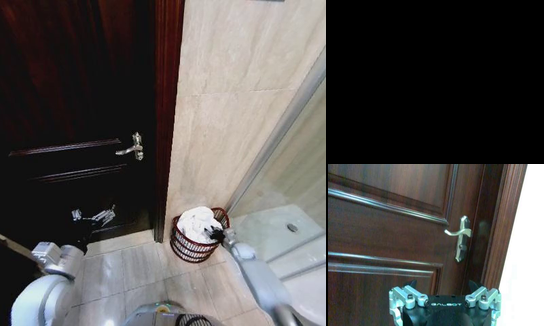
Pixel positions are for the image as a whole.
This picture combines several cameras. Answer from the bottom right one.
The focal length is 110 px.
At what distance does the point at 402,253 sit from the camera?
0.40 metres

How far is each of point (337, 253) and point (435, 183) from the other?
364mm

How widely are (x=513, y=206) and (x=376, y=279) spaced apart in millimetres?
524

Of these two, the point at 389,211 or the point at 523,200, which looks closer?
the point at 389,211

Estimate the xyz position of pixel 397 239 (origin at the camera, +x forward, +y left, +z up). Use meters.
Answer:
(0.388, 0.144, 0.016)

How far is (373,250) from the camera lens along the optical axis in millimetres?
368

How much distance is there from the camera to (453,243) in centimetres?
46.8

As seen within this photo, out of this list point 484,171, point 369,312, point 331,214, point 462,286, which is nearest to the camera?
point 331,214

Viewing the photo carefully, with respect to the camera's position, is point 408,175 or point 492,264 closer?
point 408,175

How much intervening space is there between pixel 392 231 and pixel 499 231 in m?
0.38

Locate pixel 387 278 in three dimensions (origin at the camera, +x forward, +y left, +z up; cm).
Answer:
(40.1, 18.4, -8.9)

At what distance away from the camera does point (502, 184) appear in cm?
38.4

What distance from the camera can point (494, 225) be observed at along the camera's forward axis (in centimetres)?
39.9

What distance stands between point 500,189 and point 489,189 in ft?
0.15

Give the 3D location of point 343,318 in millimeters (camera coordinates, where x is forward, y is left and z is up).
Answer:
(376, 326, -190)

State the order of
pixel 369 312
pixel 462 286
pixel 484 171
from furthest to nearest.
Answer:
pixel 462 286 > pixel 484 171 > pixel 369 312

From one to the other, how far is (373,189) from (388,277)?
22.8 cm

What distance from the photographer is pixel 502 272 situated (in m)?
0.41

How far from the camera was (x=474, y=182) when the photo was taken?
17.89 inches

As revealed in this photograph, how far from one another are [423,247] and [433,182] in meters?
0.19

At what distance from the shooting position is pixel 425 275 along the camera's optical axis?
0.45m

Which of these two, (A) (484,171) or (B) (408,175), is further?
(A) (484,171)
